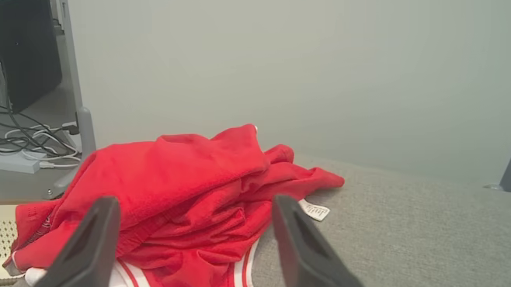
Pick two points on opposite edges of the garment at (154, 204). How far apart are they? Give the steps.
Actual span ≈ 16.8 cm
Edge pixels: (89, 156), (250, 276)
Apparent span = sqrt((250 - 89)^2 + (276 - 156)^2) = 201 px
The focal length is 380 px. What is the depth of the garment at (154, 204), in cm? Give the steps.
Depth = focal length * actual span / apparent span = 380 * 16.8 / 201 = 31.8 cm
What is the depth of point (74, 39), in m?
0.961
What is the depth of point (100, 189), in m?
0.301
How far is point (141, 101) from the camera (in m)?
0.969
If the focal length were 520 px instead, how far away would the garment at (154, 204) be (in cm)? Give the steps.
Depth = focal length * actual span / apparent span = 520 * 16.8 / 201 = 43.5 cm
